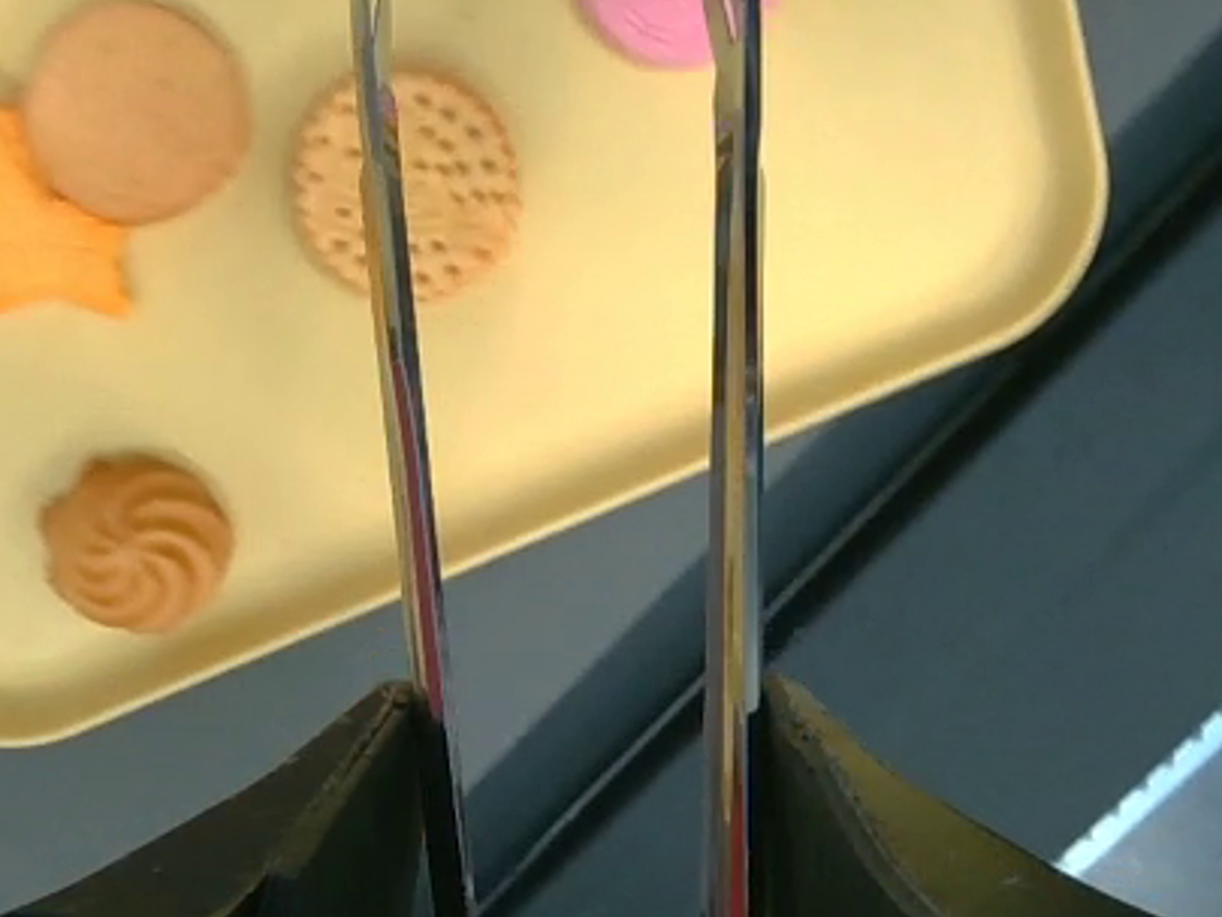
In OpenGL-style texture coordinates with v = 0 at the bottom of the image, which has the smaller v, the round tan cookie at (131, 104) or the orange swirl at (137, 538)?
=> The orange swirl
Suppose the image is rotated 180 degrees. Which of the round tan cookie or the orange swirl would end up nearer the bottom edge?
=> The round tan cookie
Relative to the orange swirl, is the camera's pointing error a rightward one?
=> Yes
